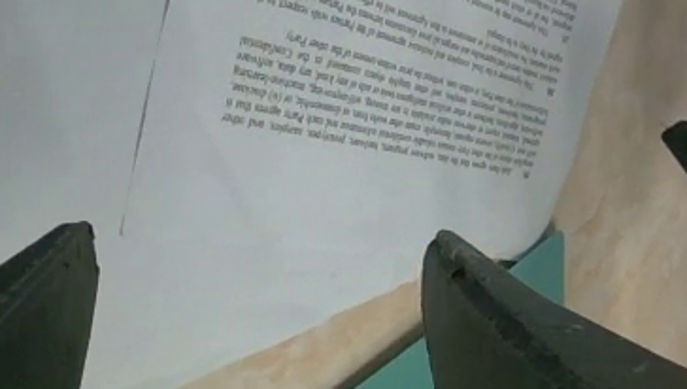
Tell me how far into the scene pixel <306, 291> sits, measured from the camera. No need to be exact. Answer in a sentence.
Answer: The z-distance from the camera to pixel <306, 291> is 26 centimetres.
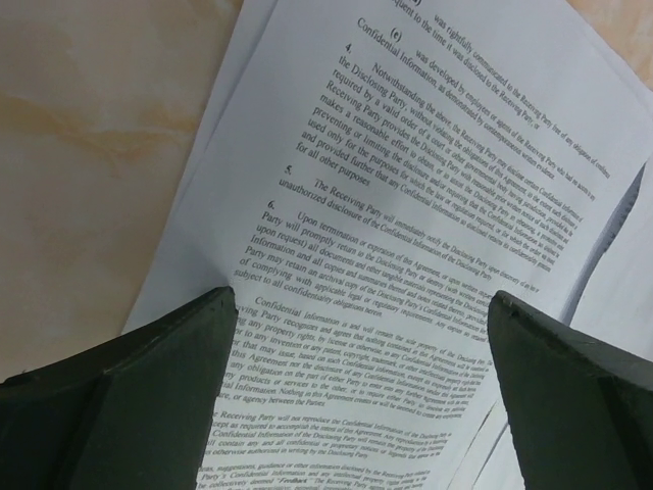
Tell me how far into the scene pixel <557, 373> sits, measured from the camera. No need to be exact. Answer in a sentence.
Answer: The z-distance from the camera to pixel <557, 373> is 9 centimetres.
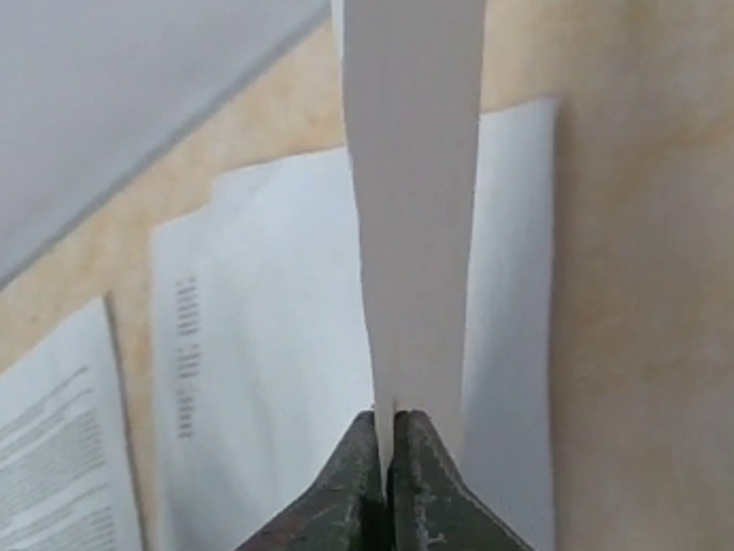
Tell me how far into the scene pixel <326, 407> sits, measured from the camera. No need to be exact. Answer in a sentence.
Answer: The z-distance from the camera to pixel <326, 407> is 39 centimetres.
